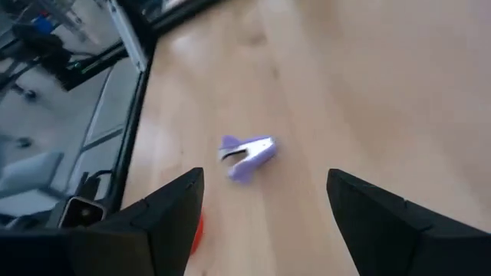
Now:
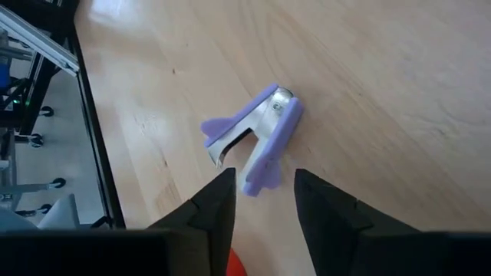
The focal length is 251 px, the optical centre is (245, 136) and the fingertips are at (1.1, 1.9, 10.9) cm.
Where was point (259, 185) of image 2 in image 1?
[239, 177]
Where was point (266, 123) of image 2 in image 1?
[255, 150]
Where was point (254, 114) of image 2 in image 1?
[251, 144]
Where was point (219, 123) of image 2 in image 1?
[232, 139]
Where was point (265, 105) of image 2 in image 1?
[259, 142]
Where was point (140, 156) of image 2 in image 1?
[164, 144]
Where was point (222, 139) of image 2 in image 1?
[229, 149]
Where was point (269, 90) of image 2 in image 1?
[265, 136]
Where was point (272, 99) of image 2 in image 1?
[264, 140]
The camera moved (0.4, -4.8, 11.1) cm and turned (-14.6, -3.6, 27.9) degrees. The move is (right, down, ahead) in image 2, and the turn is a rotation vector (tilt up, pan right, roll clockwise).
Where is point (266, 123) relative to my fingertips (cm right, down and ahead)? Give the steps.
Same point in image 1: (255, 150)
Lens distortion: small
With the camera's turn undone = (255, 150) rotated by (14.6, 3.6, -27.9) degrees = (261, 77)
Shift in y = 77 − 123 = -46 px
Pixels from centre = 77 − 136 = -59 px
Depth = (focal length × move down − pixels from centre × move ahead) ÷ shift = (251 × (-4.8) − (-59) × 11.1) ÷ (-46) = (-1204.8 − (-654.9)) ÷ (-46) = -549.9 ÷ (-46) = 12.0 cm
Right of the camera = (x − centre x) × depth ÷ focal length = (266 − 245) × 12.0 ÷ 251 = 1.0 cm
Down from the camera = (y − centre y) × depth ÷ focal length = (123 − 136) × 12.0 ÷ 251 = -0.6 cm
Offset = (right, down, depth) − fingertips = (1.0, -0.6, 12.0) − (1.1, 1.9, 10.9) = (-0.1, -2.5, 1.1) cm
Between the fingers? no
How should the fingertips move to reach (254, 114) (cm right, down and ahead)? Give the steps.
Same point in image 1: (251, 144)
Lens distortion: small
With the camera's turn undone = (251, 144) rotated by (14.6, 3.6, -27.9) degrees = (254, 74)
Shift in y = 74 − 114 = -40 px
Pixels from centre = 74 − 136 = -62 px
Depth = (focal length × move down − pixels from centre × move ahead) ÷ shift = (251 × (-4.8) − (-62) × 11.1) ÷ (-40) = (-1204.8 − (-688.2)) ÷ (-40) = -516.6 ÷ (-40) = 12.9 cm
Right of the camera = (x − centre x) × depth ÷ focal length = (254 − 245) × 12.9 ÷ 251 = 0.5 cm
Down from the camera = (y − centre y) × depth ÷ focal length = (114 − 136) × 12.9 ÷ 251 = -1.1 cm
Offset = (right, down, depth) − fingertips = (0.5, -1.1, 12.9) − (1.1, 1.9, 10.9) = (-0.6, -3.0, 2.0) cm
Between the fingers? no
